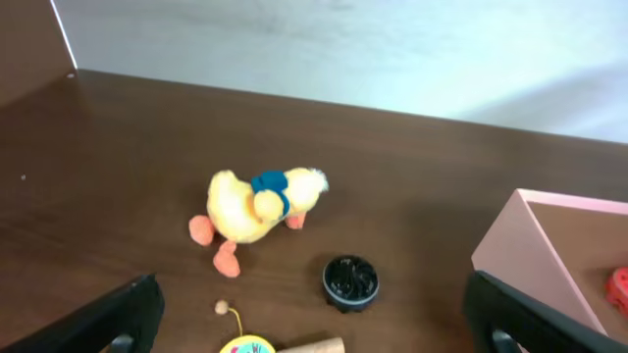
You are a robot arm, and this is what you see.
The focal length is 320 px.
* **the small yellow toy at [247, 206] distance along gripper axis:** 18.9 cm.
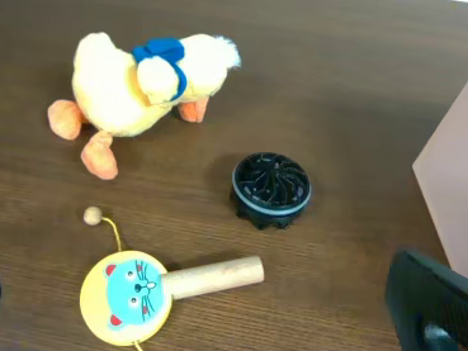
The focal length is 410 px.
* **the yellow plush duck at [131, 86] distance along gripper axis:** 19.3 cm.
